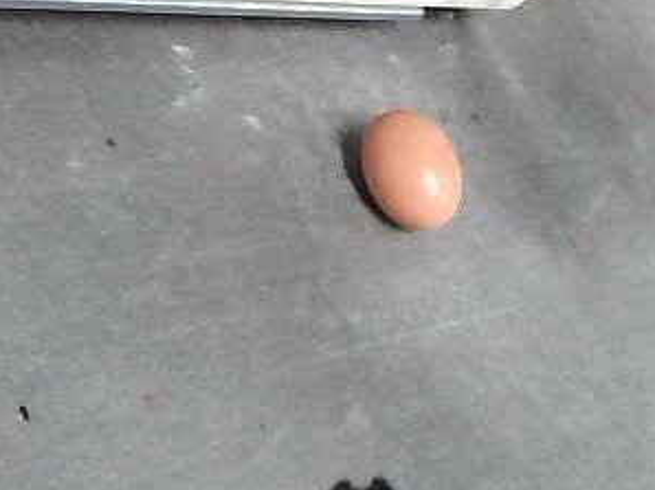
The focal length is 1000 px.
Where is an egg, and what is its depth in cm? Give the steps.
Location: (414, 176)
Opposite edges: (412, 113), (412, 227)
Size in pixels = 227 - 113 = 114 px
Physical size ≈ 5.4 cm
Depth = focal length × physical size / size in pixels = 1000 × 5.4 / 114 = 47.4 cm
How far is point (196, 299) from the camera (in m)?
0.39
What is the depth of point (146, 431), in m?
0.35
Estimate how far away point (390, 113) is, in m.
0.48
